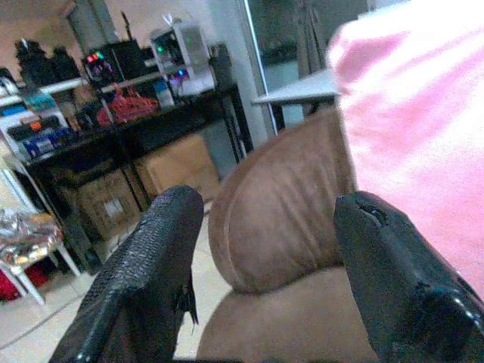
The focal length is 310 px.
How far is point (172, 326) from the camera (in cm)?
7.3
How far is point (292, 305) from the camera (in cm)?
64.9
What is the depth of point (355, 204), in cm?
8.8
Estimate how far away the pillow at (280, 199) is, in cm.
74.2
